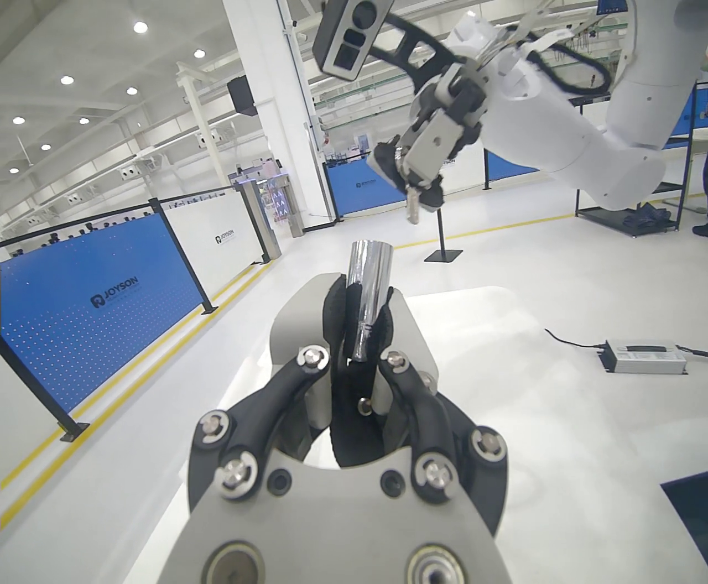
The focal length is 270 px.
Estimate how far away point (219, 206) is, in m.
3.179
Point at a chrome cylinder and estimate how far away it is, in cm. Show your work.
Position in the image: (369, 262)
Edges: (358, 361), (373, 241)
Size in the image = √((373 - 358)² + (361 - 241)²) = 121 px
Actual size ≈ 5.1 cm
Distance = focal length × actual size / size in the image = 270 × 5.1 / 121 = 11.4 cm
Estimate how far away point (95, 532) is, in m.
0.926
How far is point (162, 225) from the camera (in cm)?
238.8
